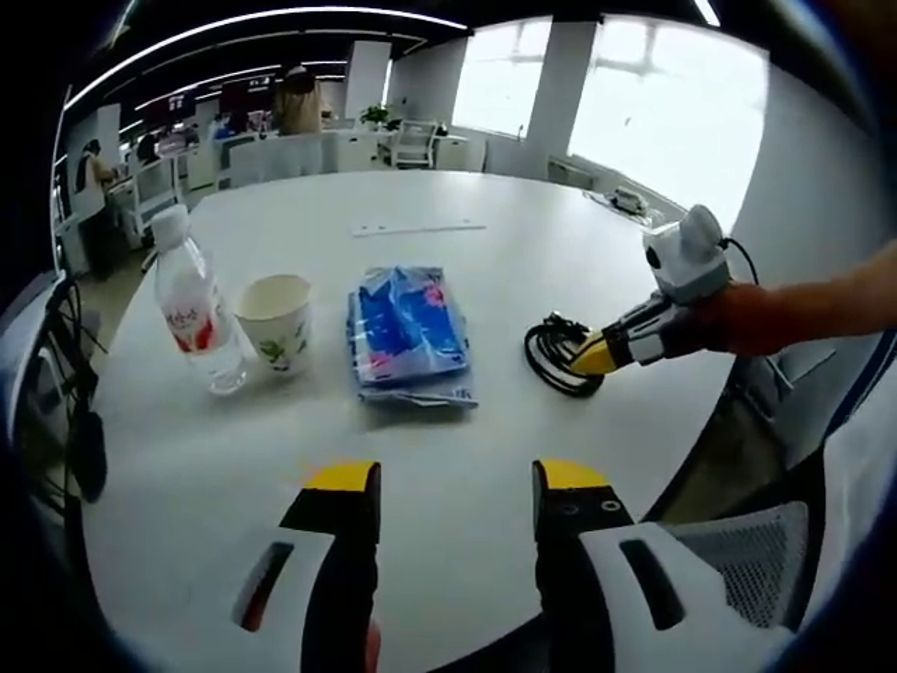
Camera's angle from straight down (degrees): 49°
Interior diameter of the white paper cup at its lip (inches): 2.4 inches
